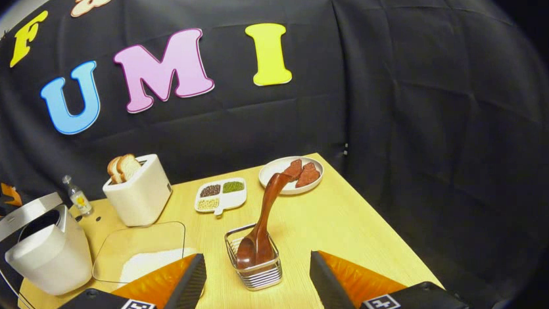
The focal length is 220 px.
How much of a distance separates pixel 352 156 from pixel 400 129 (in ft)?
1.07

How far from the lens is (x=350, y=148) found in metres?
0.99

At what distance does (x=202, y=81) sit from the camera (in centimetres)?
71.1

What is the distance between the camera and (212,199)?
583 millimetres

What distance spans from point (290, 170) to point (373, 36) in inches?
27.87

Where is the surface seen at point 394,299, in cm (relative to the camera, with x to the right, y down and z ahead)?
(5.5, 7.0, 5.8)

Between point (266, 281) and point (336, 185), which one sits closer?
point (266, 281)

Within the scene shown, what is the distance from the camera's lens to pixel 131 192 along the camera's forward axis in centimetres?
44.5

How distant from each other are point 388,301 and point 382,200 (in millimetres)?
929

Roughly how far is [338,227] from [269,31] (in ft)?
2.69

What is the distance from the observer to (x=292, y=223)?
45.7 centimetres

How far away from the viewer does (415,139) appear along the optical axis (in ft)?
2.15

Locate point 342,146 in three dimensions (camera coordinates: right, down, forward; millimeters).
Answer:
(342, -45, 1022)

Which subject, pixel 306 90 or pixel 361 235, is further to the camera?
pixel 306 90

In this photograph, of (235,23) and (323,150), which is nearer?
(235,23)

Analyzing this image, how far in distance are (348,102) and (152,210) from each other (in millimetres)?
932

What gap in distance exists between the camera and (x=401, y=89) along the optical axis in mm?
649

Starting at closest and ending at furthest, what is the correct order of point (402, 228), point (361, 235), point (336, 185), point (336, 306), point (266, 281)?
1. point (336, 306)
2. point (266, 281)
3. point (361, 235)
4. point (336, 185)
5. point (402, 228)

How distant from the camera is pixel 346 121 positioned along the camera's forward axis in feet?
3.21

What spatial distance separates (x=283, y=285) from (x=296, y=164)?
463 mm

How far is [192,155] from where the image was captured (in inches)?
31.19

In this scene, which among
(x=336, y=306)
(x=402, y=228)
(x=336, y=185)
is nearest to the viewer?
(x=336, y=306)

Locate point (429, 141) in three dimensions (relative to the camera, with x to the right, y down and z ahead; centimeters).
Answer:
(55.2, -5.9, 59.7)
